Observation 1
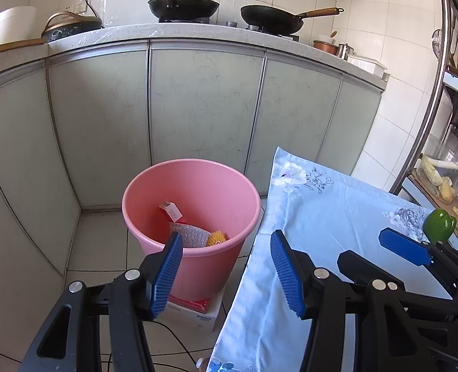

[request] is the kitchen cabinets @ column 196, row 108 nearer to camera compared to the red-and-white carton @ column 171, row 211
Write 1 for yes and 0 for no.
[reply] 0
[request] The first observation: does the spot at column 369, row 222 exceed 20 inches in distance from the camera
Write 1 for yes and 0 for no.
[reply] 0
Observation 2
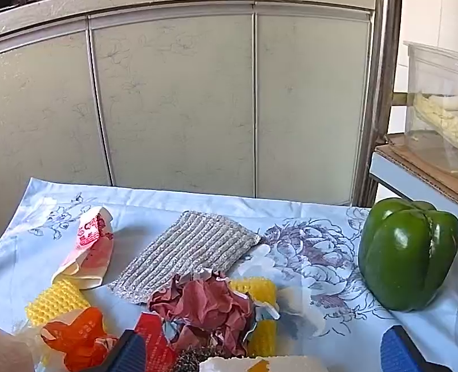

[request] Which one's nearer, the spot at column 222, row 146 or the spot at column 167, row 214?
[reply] spot at column 167, row 214
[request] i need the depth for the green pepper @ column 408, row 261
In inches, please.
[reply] 8.9
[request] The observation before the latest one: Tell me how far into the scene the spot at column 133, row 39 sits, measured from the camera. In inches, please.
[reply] 17.9
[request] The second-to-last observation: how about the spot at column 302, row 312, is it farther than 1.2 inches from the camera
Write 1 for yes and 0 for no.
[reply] 1
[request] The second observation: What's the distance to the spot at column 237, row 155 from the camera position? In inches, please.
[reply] 37.8
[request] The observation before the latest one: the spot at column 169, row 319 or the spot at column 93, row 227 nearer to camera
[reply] spot at column 169, row 319
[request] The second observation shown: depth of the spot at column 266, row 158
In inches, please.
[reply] 39.2
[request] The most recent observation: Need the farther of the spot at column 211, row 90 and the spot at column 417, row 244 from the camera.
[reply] spot at column 211, row 90
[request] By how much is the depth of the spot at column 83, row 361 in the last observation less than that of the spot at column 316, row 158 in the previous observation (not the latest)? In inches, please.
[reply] 32.0
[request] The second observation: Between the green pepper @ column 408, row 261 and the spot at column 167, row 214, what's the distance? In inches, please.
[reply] 10.0
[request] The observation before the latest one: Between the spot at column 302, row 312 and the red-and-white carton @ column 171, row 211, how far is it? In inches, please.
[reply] 14.1
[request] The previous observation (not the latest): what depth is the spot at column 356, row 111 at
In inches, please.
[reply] 33.8
